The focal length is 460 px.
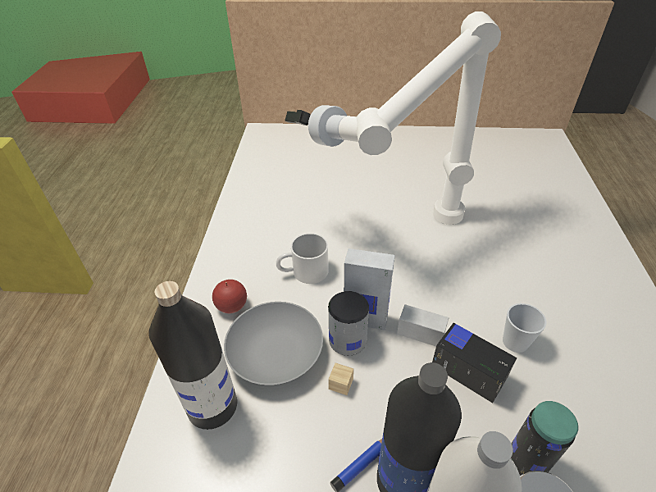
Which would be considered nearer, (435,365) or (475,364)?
(435,365)

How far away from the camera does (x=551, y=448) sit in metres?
0.63

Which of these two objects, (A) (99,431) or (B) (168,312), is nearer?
(B) (168,312)

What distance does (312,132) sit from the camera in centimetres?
88.4

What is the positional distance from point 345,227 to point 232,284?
0.34 metres

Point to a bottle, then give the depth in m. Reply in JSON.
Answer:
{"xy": [193, 357], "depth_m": 0.635}

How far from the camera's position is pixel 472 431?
0.77m

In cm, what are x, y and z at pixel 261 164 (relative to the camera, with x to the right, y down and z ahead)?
(-19.4, -24.0, 134.9)

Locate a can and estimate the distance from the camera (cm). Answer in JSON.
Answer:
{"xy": [348, 322], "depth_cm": 80.3}

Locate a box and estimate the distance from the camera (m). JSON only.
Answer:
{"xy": [473, 362], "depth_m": 0.787}

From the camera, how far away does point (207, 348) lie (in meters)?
0.65

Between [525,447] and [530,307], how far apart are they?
27.9 centimetres

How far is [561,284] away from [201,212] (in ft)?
5.71

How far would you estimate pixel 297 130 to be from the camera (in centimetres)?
148.5

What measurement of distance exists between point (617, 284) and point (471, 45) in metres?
0.60

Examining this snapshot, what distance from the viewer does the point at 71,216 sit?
7.508 ft

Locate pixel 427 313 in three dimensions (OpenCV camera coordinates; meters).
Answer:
(0.192, 0.130, 0.885)

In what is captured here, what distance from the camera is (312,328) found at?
891 millimetres

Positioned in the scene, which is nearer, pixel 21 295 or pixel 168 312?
pixel 168 312

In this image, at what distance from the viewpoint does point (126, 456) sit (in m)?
0.75
